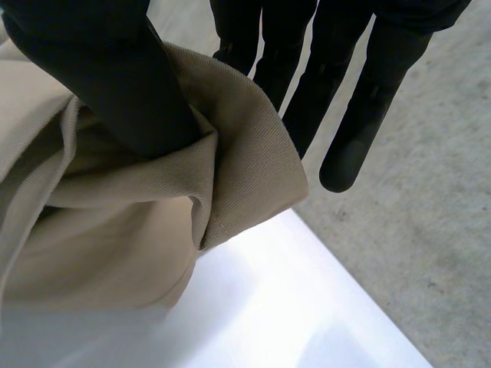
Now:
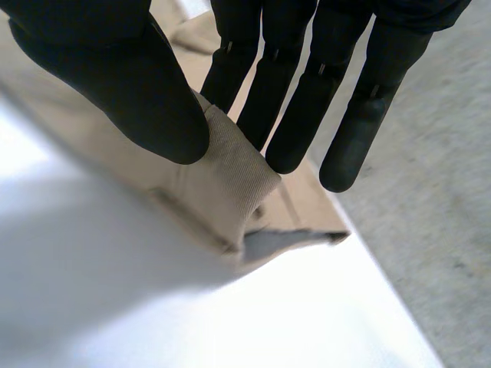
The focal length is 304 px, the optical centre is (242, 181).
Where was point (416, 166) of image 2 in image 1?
[380, 207]
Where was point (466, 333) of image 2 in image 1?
[450, 342]
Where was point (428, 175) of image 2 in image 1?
[391, 213]
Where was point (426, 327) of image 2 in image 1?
[417, 342]
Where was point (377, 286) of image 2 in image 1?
[366, 314]
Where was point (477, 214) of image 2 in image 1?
[435, 240]
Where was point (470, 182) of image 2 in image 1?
[424, 215]
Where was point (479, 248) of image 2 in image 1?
[444, 268]
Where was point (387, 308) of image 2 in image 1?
[376, 333]
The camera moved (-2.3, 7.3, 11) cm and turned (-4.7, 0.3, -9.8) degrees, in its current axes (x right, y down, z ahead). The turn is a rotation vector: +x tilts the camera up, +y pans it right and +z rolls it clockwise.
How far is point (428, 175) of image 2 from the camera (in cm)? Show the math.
In image 1: (391, 213)
Lens distortion: small
Without the rotation = (391, 213) rotated by (4.7, -0.3, 9.8) degrees = (382, 212)
Parallax in x = 382 - 428 = -46 px
Pixels from centre = 382 - 242 = 140 px
Depth = (focal length * move right - pixels from centre * move ahead) / parallax = (304 * (-2.3) - 140 * 11) / (-46) = (-699.2 - 1540) / (-46) = -2239.2 / (-46) = 48.7 cm
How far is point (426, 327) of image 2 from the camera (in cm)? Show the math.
In image 1: (417, 342)
Lens distortion: small
Without the rotation = (417, 342) rotated by (4.7, -0.3, 9.8) degrees = (381, 337)
Parallax in x = 381 - 426 = -45 px
Pixels from centre = 381 - 242 = 139 px
Depth = (focal length * move right - pixels from centre * move ahead) / parallax = (304 * (-2.3) - 139 * 11) / (-45) = (-699.2 - 1529) / (-45) = -2228.2 / (-45) = 49.5 cm
